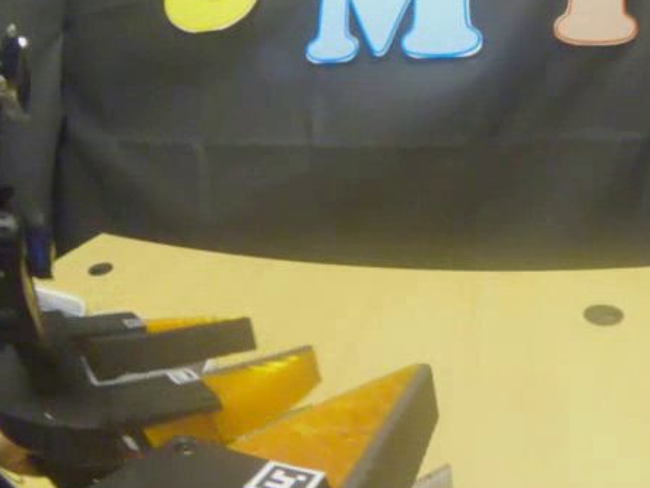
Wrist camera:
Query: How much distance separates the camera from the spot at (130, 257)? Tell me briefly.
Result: The spot at (130, 257) sits 36.3 inches from the camera.
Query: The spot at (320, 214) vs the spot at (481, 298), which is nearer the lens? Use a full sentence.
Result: Of the spot at (320, 214) and the spot at (481, 298), the lower depth value goes to the spot at (481, 298).
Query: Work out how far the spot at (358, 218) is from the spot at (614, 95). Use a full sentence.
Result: The distance separating the spot at (358, 218) and the spot at (614, 95) is roughly 21.3 inches.
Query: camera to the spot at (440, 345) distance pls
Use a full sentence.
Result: The distance from the camera to the spot at (440, 345) is 23.0 inches.
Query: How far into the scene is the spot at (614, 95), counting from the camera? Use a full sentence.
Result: The camera's distance to the spot at (614, 95) comes out to 26.9 inches.
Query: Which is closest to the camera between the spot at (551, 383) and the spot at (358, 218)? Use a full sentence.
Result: Checking the spot at (551, 383) against the spot at (358, 218), the one with less depth is the spot at (551, 383).
